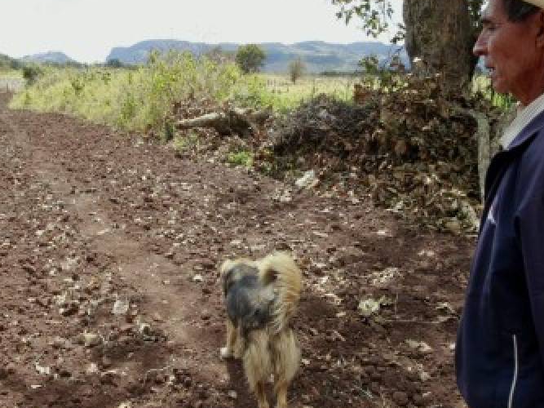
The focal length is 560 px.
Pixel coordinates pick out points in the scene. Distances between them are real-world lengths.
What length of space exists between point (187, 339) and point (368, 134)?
4.79m

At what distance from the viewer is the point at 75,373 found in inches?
142

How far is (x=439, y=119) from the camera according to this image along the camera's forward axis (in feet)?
24.4

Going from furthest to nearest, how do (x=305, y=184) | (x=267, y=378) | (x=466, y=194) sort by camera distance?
1. (x=305, y=184)
2. (x=466, y=194)
3. (x=267, y=378)

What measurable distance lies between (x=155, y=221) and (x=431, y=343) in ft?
12.1

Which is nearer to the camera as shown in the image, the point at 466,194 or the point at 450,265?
the point at 450,265

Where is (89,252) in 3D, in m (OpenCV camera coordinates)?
(-1.90, 0.50, 5.63)

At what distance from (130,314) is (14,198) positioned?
14.1 feet

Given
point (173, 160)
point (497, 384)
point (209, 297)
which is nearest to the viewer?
point (497, 384)

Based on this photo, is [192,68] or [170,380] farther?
[192,68]

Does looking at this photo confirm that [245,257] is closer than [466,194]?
Yes

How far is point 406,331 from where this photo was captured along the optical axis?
13.8 feet

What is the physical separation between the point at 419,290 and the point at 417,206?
1.94 m

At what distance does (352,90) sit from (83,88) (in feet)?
49.6

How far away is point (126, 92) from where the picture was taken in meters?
16.1

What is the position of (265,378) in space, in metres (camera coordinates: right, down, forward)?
(-0.04, 0.95, 3.06)

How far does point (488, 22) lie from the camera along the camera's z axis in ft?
5.66

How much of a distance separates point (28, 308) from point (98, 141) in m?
9.08

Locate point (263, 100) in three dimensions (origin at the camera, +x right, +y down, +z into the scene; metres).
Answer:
(-0.21, -2.44, 13.28)

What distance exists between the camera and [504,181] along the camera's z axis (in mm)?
1573

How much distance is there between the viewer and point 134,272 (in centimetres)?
520

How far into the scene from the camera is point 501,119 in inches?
268

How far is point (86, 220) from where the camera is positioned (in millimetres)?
6713
